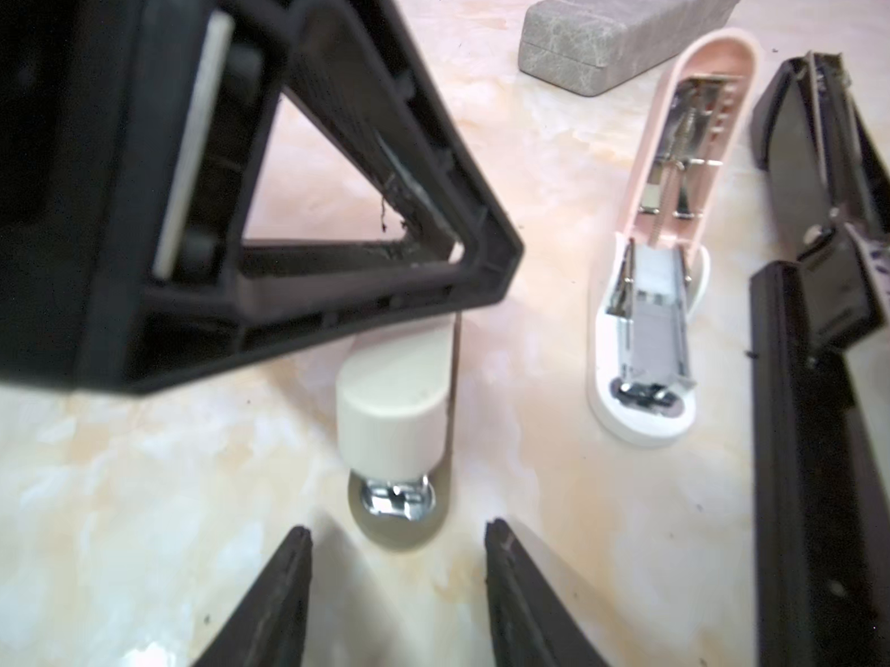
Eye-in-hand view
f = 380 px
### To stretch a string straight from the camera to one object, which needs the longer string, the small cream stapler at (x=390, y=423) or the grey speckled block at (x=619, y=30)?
The grey speckled block.

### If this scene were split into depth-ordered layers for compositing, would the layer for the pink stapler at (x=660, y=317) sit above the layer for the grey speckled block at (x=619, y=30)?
Yes.

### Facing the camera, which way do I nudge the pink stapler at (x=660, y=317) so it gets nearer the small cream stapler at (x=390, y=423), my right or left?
Right.

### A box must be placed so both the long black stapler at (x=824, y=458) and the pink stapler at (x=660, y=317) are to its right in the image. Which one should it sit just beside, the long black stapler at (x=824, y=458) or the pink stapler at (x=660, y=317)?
The pink stapler.

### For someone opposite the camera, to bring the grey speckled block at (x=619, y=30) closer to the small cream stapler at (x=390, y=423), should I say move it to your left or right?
Right.

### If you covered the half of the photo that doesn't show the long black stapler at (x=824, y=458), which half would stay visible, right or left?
Right.

